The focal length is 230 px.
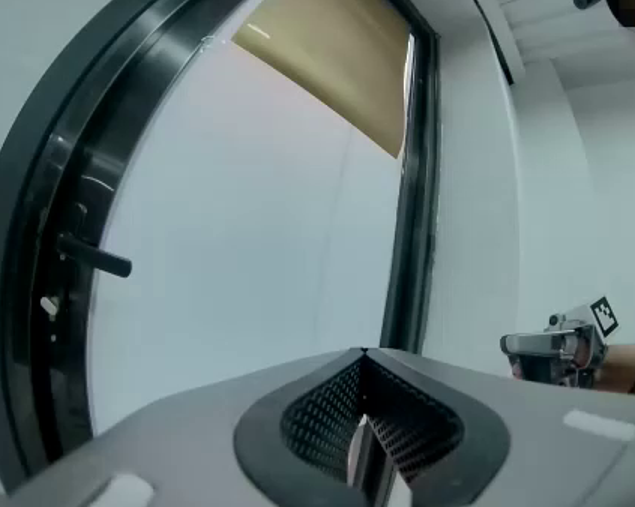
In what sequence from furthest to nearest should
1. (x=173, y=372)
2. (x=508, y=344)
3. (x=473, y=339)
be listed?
(x=473, y=339) → (x=173, y=372) → (x=508, y=344)

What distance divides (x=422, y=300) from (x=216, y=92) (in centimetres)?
75.3

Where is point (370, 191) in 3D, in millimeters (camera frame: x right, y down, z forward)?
(147, -180, 621)

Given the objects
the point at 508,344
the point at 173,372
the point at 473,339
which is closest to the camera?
the point at 508,344

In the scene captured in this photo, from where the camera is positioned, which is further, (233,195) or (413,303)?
(413,303)

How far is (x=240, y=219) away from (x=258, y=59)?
0.37 m

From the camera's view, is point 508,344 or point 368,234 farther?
point 368,234

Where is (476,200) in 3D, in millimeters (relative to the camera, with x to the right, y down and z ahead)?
(493, -169, 588)

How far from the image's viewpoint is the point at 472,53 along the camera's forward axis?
2.087ft

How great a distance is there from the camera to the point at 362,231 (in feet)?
2.00

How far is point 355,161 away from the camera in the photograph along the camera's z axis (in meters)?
0.59

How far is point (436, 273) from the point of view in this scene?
642mm

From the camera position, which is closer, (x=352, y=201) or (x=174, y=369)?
(x=174, y=369)

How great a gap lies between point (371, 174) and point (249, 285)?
44.5cm

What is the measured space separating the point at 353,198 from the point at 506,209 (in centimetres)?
46.5

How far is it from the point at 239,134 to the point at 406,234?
1.794 ft

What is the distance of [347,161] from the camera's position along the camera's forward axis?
0.57 metres

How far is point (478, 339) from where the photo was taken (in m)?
0.52

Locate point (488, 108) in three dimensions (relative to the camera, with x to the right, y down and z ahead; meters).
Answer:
(0.596, -0.531, 0.581)

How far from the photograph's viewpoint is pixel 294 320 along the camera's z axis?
1.671 feet

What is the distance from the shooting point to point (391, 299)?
657mm

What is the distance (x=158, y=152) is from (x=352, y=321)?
57.3cm

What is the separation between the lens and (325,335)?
21.70 inches
